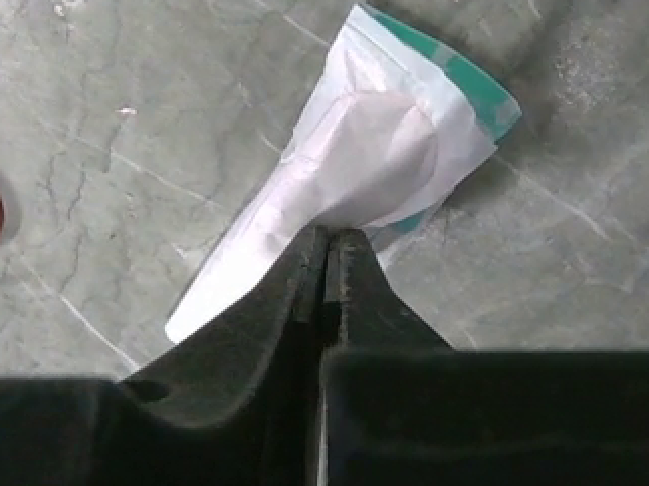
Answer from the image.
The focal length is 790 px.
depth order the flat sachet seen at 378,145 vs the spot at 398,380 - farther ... the flat sachet seen at 378,145
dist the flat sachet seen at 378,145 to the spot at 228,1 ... 3.4 cm
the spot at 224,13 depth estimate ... 12.7 cm
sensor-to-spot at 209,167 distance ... 14.7 cm
